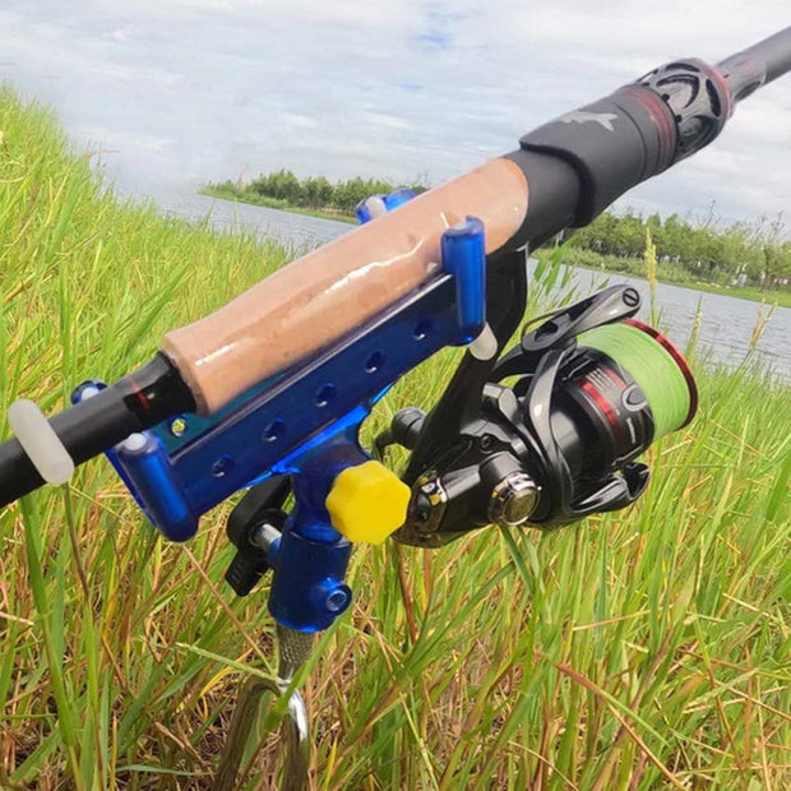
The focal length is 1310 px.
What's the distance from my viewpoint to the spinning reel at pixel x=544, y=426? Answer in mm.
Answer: In this image, the depth of the spinning reel at pixel x=544, y=426 is roughly 467 mm.
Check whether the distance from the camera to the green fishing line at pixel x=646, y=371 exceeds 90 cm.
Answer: Nope.
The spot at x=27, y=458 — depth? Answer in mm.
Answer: The depth of the spot at x=27, y=458 is 339 mm.
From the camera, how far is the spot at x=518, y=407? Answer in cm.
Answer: The depth of the spot at x=518, y=407 is 47.3 cm.
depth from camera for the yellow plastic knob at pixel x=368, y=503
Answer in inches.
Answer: Along the camera's viewing axis, the yellow plastic knob at pixel x=368, y=503 is 15.7 in out.
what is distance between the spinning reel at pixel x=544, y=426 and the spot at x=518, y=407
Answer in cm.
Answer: Straight-line distance, the spinning reel at pixel x=544, y=426 to the spot at x=518, y=407: 1.2 cm.
